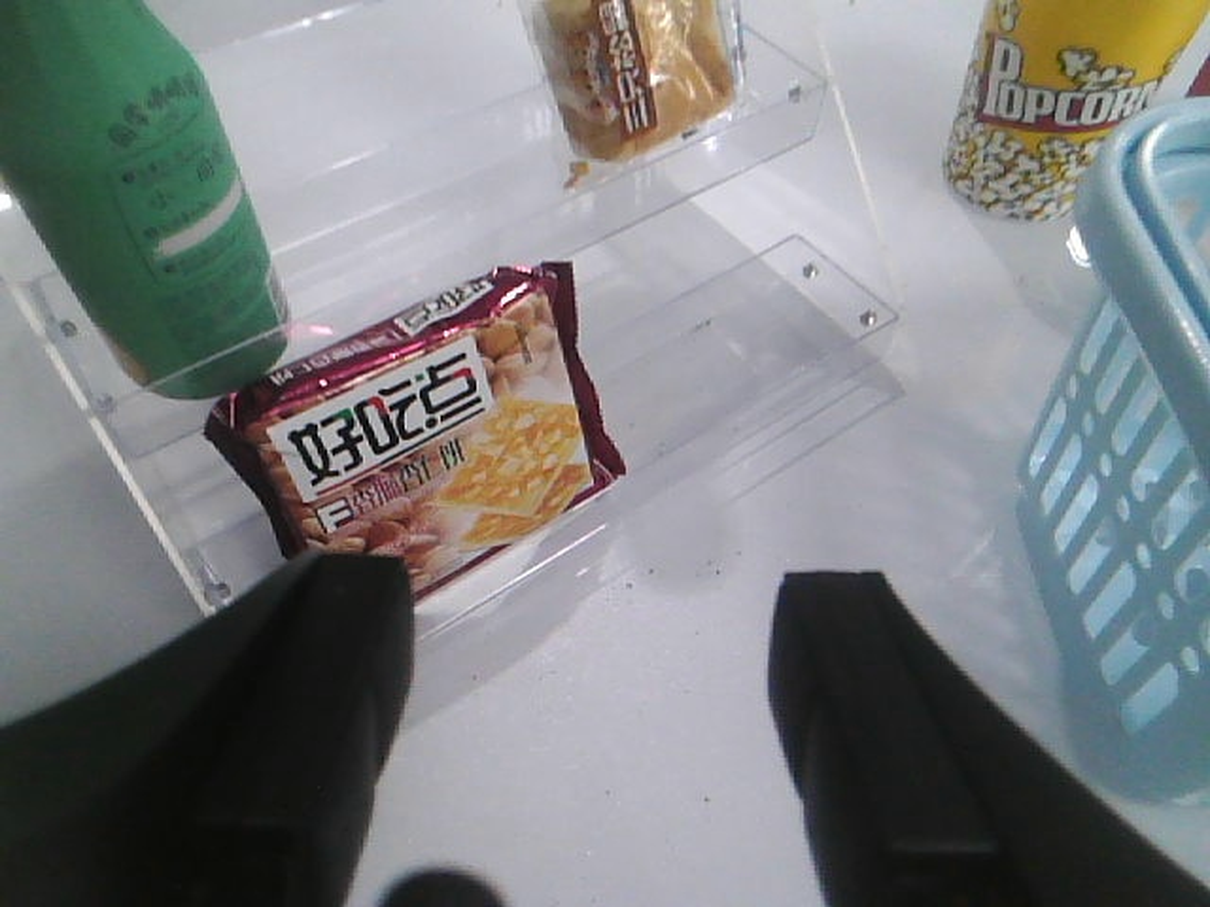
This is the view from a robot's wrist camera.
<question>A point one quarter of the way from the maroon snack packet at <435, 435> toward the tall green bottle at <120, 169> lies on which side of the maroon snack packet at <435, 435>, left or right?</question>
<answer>Left.</answer>
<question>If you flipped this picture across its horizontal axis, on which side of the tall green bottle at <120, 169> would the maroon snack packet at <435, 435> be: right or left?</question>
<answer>Right.</answer>
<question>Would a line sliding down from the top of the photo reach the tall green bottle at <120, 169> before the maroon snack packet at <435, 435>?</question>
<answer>Yes.</answer>
